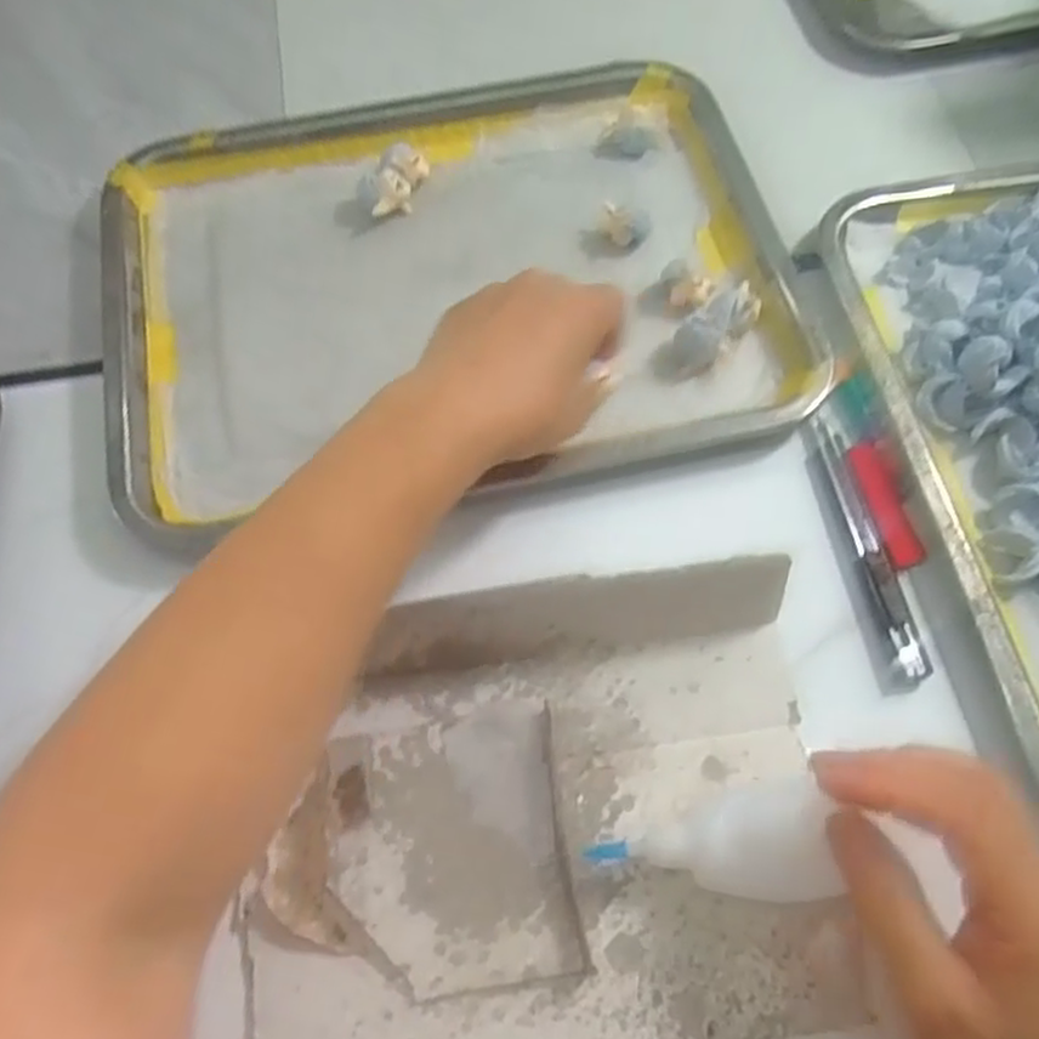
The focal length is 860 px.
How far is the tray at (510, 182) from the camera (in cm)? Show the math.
Endpoints: (104, 366), (787, 249)
Physical size ≈ 36.9 cm
Size in the image = √((787 − 104)² + (366 − 249)²) = 693 px
Distance from the camera = focal length × physical size / size in the image = 860 × 36.9 / 693 = 45.8 cm
